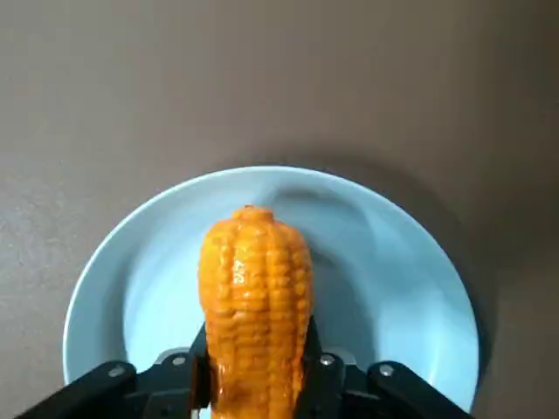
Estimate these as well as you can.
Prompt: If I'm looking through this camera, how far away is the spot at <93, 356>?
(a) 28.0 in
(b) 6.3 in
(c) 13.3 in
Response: b

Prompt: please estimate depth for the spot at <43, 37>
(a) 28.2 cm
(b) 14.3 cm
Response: b

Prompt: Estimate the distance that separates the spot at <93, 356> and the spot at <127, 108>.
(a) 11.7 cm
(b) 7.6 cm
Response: a

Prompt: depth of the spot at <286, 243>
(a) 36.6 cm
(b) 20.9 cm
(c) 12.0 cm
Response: c

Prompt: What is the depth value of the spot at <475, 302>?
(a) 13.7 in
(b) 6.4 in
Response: b

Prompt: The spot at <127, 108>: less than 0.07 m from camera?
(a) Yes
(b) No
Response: b

